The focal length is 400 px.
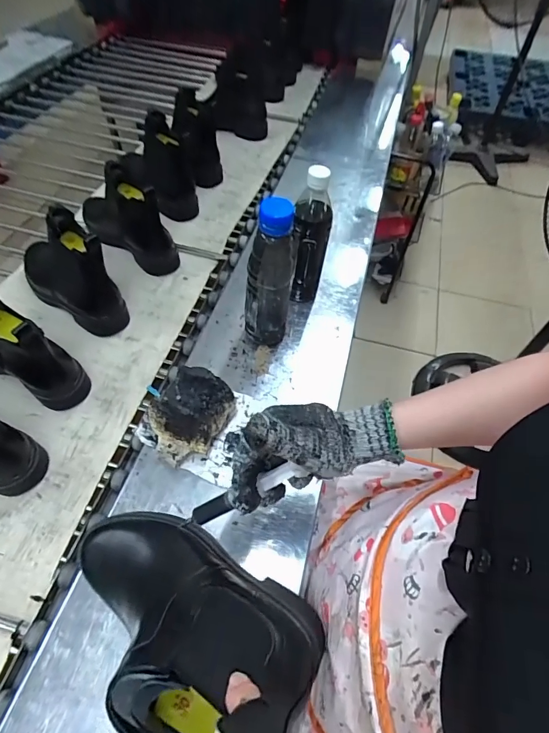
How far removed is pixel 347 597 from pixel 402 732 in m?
0.094

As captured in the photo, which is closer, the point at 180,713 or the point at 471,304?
the point at 180,713

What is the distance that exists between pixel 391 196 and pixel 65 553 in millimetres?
1348

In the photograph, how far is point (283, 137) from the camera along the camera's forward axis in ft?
3.563

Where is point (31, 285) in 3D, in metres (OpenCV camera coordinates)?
(-0.415, -0.138, 0.683)

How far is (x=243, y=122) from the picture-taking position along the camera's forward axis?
3.435 ft

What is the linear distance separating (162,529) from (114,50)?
1686 mm

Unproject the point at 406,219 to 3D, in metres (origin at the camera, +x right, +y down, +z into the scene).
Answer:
(0.477, -0.530, 1.445)

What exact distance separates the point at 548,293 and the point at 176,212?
1632mm

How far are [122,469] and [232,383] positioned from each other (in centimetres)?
18.5

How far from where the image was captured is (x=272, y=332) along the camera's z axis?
0.588 meters

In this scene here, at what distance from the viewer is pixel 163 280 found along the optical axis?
0.728 meters

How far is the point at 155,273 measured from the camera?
727 millimetres

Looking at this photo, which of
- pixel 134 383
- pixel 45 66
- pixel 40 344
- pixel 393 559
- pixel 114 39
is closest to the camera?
pixel 393 559

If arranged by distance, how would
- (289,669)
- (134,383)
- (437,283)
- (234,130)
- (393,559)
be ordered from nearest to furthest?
(289,669) → (393,559) → (134,383) → (234,130) → (437,283)

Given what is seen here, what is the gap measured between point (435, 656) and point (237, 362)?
0.420 meters

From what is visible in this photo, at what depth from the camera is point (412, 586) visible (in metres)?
0.295

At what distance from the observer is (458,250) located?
166.8 cm

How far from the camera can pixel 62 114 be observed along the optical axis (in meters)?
1.104

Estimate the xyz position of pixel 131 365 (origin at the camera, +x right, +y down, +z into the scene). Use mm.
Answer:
(-221, -1, 621)

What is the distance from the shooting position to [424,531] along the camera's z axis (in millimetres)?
321

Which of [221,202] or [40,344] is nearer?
[40,344]

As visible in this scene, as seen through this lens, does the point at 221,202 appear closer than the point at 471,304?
Yes
